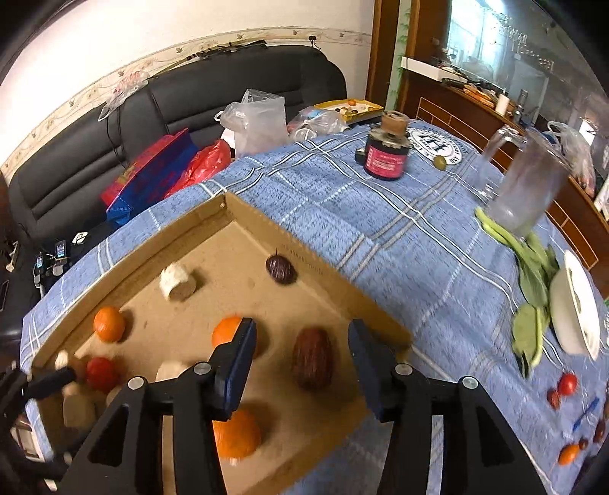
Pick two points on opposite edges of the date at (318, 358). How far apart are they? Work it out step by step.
Physical size ~ 2.9 cm
Endpoints: (291, 356), (336, 360)
Size in the image = sqrt((336 - 291)**2 + (360 - 356)**2) = 45 px
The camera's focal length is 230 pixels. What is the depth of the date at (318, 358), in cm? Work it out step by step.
Distance = focal length * physical size / size in the image = 230 * 2.9 / 45 = 14.8 cm
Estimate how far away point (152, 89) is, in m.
0.59
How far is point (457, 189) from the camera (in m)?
0.28
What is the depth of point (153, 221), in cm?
22.5
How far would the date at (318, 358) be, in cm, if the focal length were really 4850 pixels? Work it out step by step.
Distance = focal length * physical size / size in the image = 4850 * 2.9 / 45 = 312.6 cm
